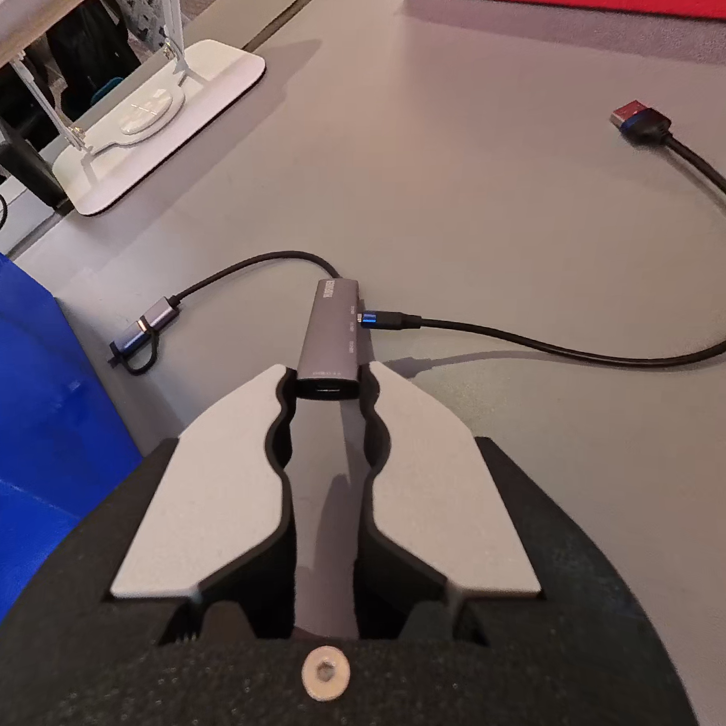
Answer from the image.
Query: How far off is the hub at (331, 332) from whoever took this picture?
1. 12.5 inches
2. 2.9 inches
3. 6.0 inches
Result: 3
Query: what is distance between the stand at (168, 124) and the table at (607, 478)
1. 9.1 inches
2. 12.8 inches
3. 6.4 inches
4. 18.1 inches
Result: 4
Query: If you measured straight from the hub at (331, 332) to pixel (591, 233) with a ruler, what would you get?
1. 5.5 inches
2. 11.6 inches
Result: 1
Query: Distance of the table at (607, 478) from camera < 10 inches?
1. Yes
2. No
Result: 1
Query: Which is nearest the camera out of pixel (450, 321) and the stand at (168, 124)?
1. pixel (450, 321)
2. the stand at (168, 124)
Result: 1
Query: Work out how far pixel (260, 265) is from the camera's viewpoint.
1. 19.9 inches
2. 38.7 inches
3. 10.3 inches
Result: 3
